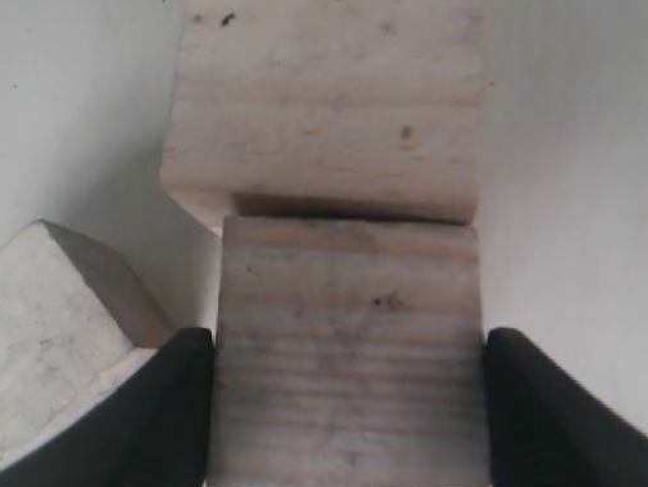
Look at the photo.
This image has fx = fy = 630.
Say the depth of point x=288, y=251. [millimeters] Roughly is fine. -> 108 mm.
Check which of point x=391, y=446 and point x=329, y=282 is farther from the camera. -> Point x=329, y=282.
How far back from the lens is point x=156, y=182? [millimeters] Roughly is fine. -> 188 mm.
how far away is point x=178, y=275 from the camera in this shot
[millimeters] Roughly is fine. -> 182 mm.
Let me know the depth of point x=208, y=446. [millimeters] Roughly is fine. -> 104 mm.
